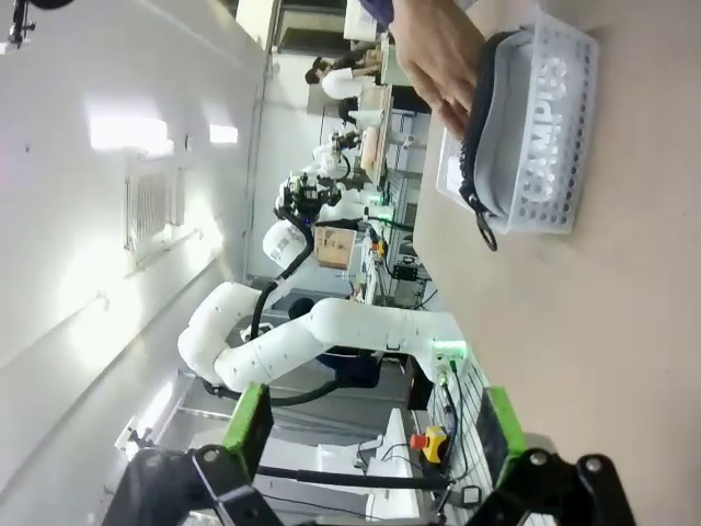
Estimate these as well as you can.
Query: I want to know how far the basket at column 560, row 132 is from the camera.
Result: 31.5 centimeters.
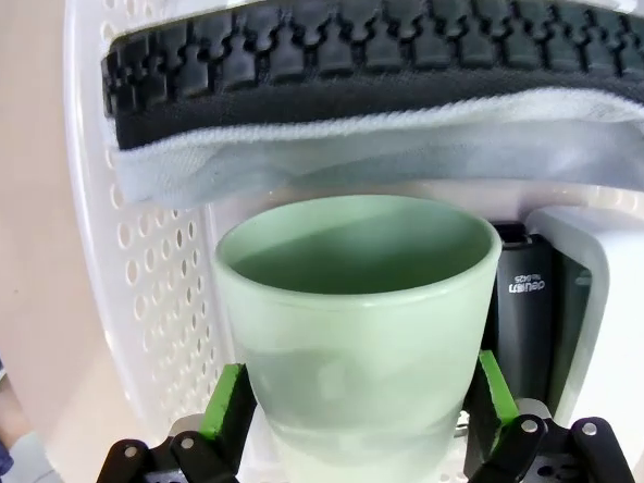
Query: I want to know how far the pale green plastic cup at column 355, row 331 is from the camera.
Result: 7.9 centimeters.
